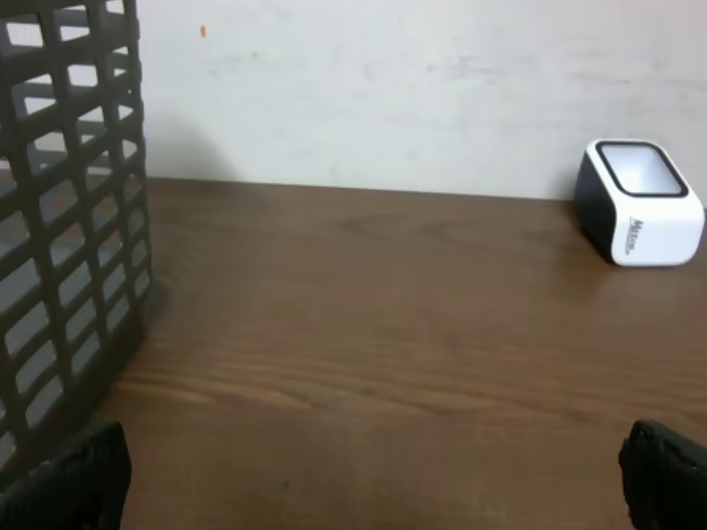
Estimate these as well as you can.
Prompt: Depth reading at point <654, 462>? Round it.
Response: About 0.08 meters

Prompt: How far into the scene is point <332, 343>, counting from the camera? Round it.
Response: About 0.37 meters

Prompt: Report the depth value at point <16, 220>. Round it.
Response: About 0.22 meters

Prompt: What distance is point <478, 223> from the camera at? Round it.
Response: About 0.54 meters

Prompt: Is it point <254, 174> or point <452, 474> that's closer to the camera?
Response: Point <452, 474>

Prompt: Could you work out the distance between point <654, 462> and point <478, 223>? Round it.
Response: About 0.48 meters

